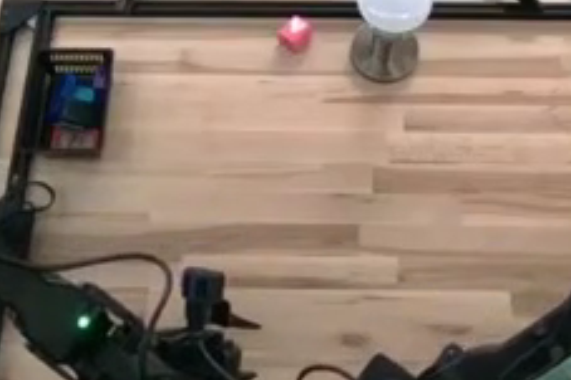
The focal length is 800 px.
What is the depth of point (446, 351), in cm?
88.6
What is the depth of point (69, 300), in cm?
72.5
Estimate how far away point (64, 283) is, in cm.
72.4
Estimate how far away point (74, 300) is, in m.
0.727
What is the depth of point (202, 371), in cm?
78.7
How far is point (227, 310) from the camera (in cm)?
85.3
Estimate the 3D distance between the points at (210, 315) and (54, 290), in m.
0.191
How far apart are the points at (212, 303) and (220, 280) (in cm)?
2.4
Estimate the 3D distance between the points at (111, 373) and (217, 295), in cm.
15.1
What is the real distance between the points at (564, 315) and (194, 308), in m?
0.386
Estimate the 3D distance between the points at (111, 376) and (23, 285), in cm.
11.5
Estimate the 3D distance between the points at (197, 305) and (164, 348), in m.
0.067
